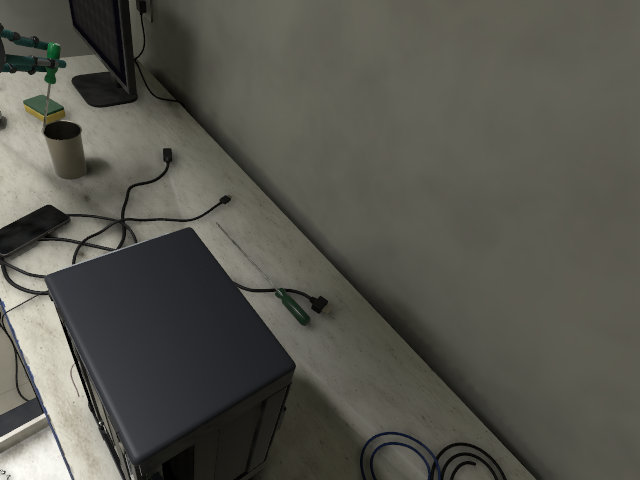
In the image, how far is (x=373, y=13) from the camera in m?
0.828

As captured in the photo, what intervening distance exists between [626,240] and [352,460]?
56.5cm

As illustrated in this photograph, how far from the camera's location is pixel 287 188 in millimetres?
1251

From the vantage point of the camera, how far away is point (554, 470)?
861 millimetres

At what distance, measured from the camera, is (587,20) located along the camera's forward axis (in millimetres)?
575

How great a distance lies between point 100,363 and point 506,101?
2.160 ft

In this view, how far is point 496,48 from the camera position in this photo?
0.676 meters

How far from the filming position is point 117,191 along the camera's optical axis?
1.154 meters

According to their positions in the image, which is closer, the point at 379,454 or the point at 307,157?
the point at 379,454

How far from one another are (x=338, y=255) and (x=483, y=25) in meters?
0.643

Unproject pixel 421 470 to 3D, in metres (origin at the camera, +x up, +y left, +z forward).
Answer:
(-0.416, -0.183, 0.813)

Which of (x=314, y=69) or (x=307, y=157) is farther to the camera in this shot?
(x=307, y=157)

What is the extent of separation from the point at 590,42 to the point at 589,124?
0.342 feet

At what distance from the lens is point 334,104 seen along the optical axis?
38.97 inches

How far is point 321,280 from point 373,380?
271 millimetres

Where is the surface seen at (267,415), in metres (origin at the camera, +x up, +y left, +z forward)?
(-0.225, 0.067, 0.576)

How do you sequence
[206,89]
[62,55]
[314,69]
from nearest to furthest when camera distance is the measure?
[314,69] < [206,89] < [62,55]

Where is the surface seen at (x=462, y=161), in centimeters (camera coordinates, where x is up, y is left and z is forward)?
(13.7, -24.9, 78.8)

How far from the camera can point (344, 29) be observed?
895 millimetres

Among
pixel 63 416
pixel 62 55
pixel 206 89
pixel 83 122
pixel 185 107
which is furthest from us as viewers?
pixel 62 55

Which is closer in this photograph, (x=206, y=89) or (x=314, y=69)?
(x=314, y=69)

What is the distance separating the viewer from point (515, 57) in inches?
25.95

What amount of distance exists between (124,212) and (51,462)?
1.805ft
